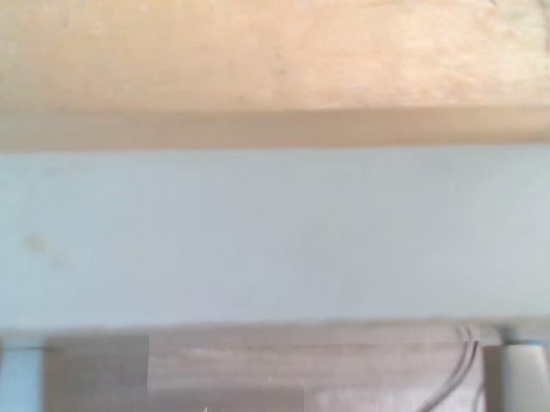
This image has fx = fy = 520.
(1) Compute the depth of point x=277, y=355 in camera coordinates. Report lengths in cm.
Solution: 85cm.
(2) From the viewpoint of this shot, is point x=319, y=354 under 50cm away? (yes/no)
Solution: No.
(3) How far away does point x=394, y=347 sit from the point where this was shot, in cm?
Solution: 86cm.
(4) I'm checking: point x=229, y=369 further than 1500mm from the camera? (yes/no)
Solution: No.
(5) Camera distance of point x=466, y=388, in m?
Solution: 0.85m.
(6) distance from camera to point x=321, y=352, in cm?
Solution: 85cm.
